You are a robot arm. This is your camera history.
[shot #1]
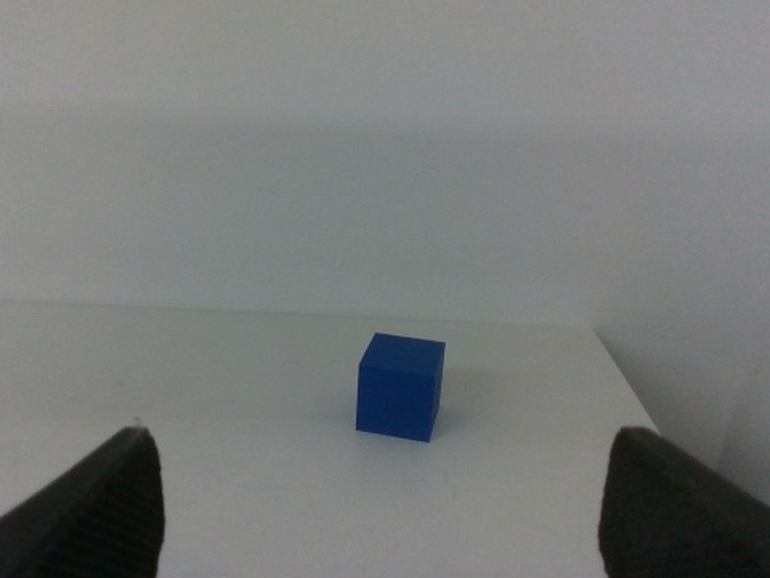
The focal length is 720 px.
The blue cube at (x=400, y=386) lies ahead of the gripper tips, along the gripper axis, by 312 millimeters.
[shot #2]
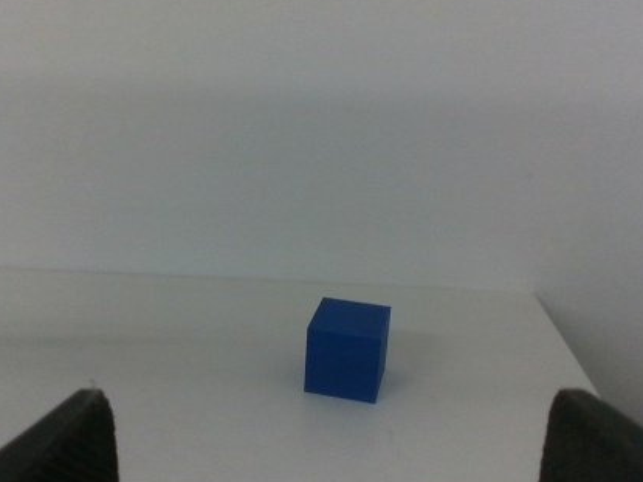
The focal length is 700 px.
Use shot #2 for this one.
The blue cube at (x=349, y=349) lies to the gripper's right.
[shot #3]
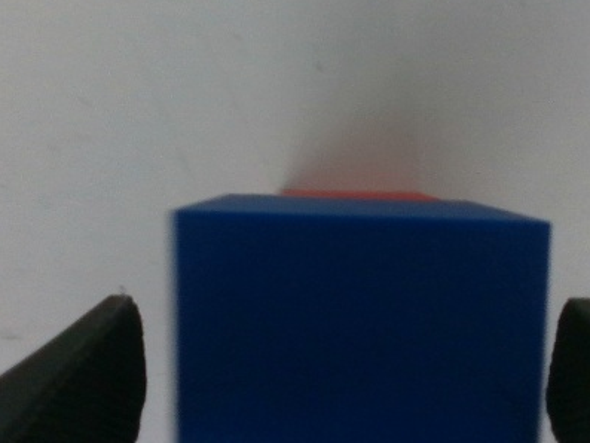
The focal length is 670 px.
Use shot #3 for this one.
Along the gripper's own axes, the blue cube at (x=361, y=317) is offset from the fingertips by 4 millimeters to the right, 8 millimeters up and 1 millimeter forward.
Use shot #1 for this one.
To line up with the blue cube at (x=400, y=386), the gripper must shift right.
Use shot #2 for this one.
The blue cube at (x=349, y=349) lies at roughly 461 millimeters from the camera.
